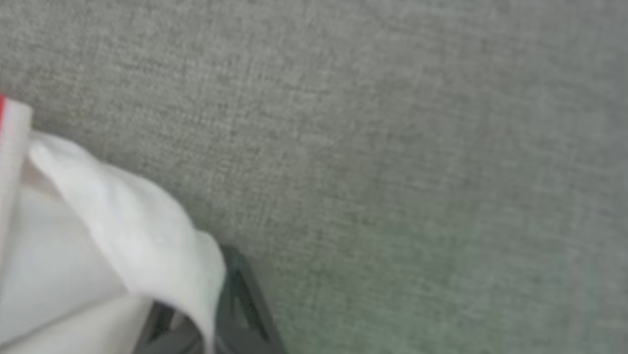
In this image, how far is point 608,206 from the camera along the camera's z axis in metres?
0.114

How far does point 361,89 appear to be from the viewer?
4.25 inches

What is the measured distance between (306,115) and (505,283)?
1.92 inches

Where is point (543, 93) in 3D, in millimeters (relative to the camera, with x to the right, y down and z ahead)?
(44, -16, 115)

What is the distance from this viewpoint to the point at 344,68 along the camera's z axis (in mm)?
108

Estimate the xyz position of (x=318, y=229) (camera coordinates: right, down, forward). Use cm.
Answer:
(0.1, 1.0, 9.9)

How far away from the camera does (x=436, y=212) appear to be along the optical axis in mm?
105

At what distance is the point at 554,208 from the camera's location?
110 millimetres

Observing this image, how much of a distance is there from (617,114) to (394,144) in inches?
1.86

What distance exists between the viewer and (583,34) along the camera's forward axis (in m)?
0.121

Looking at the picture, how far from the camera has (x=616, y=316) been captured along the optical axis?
0.111 meters

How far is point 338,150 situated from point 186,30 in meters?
0.038

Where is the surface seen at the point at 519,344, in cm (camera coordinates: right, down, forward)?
(3.8, 3.1, 10.3)

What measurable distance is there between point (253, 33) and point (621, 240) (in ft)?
0.272

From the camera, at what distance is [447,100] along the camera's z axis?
0.110 m

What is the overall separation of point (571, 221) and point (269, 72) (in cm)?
6.5

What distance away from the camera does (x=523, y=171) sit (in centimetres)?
11.0
